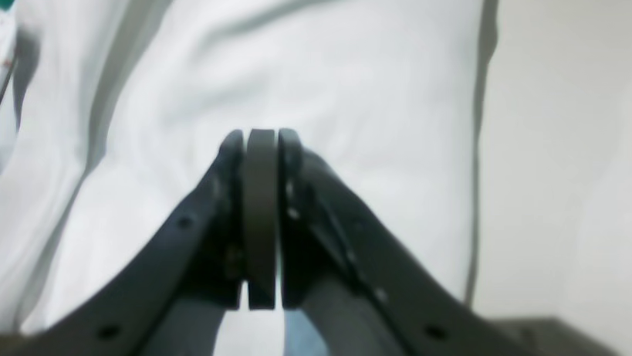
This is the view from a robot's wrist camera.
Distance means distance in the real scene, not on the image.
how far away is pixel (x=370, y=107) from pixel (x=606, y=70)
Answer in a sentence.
The distance of pixel (x=606, y=70) from pixel (x=370, y=107) is about 8.1 centimetres.

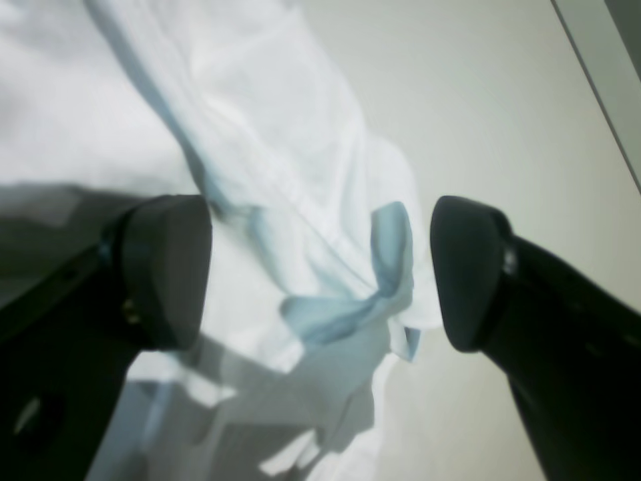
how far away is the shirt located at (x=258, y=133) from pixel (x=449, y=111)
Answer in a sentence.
The distance of pixel (x=449, y=111) from the shirt located at (x=258, y=133) is about 10.0 centimetres.

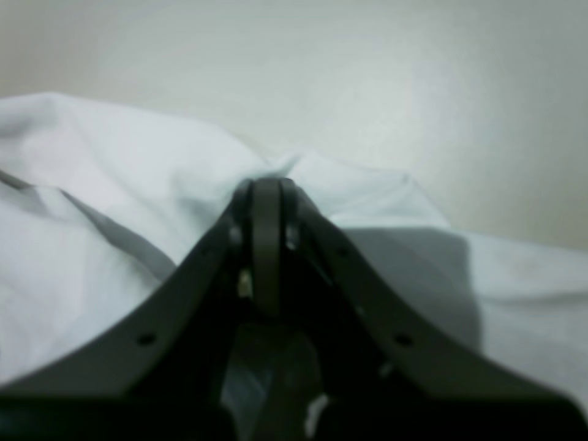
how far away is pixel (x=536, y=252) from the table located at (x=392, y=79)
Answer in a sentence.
The distance of the table located at (x=392, y=79) from pixel (x=536, y=252) is about 7.2 centimetres.

